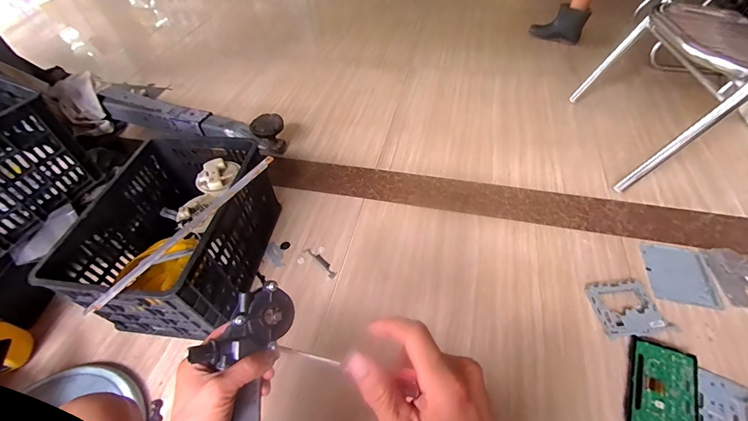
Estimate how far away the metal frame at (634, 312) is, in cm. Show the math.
Opposite edges: (585, 285), (674, 326)
Physical size ≈ 24.4 cm
Size in pixels = √((674 − 585)² + (326 − 285)²) = 98 px
Focal length ≈ 340 px
Distance = focal length × physical size / size in pixels = 340 × 24.4 / 98 = 84.7 cm
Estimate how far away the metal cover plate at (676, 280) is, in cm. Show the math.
Opposite edges: (640, 244), (722, 308)
Physical size ≈ 28.4 cm
Size in pixels = √((722 − 640)² + (308 − 244)²) = 104 px
Distance = focal length × physical size / size in pixels = 340 × 28.4 / 104 = 92.8 cm
